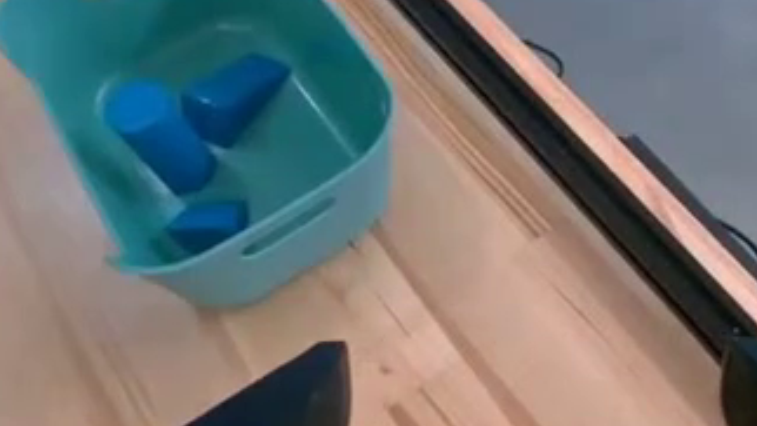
From the fingertips, how far forward (along the gripper axis) is the teal bin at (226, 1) (inches)?
Answer:
15.0
Teleop question: on the wrist feed, do I drive up or down to aim at the teal bin?
Answer:
up
what's the side-to-side gap from the fingers to the teal bin
Report lengths in inches. Use signs: + is right.
Answer:
-6.3
